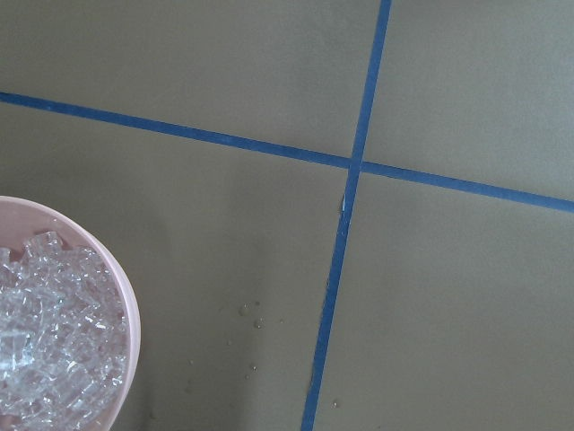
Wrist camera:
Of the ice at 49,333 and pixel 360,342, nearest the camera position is the ice at 49,333.
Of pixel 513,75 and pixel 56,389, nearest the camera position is pixel 56,389.
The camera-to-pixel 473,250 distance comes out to 37.2 centimetres.
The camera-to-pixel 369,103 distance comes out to 38.8 centimetres.
